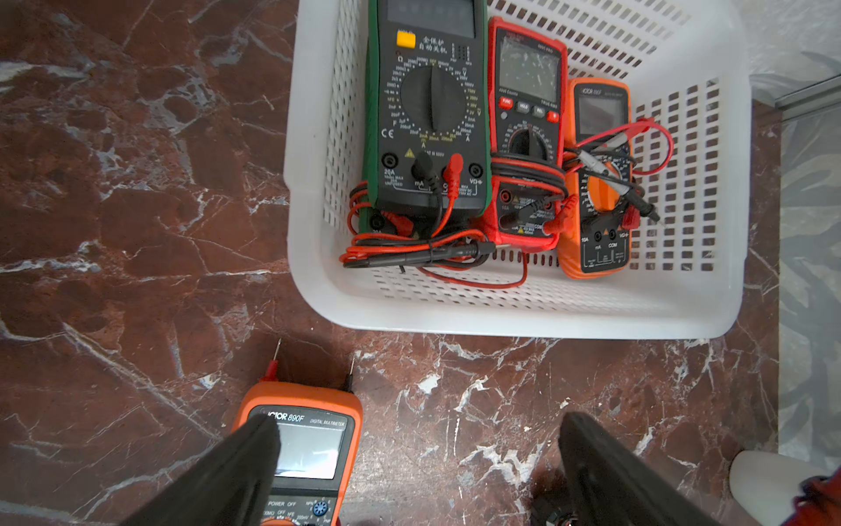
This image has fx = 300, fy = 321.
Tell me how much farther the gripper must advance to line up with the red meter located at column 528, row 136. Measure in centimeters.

That'd be 19.2 cm.

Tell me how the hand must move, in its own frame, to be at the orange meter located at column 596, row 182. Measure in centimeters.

Move 16.7 cm right, 2.5 cm up and 21.6 cm forward.

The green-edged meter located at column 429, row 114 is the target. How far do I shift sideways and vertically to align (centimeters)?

Move 0.7 cm right and 8.1 cm up.

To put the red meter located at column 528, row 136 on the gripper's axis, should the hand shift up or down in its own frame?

In the tool frame, pointing straight at the red meter located at column 528, row 136 requires the gripper to move up.

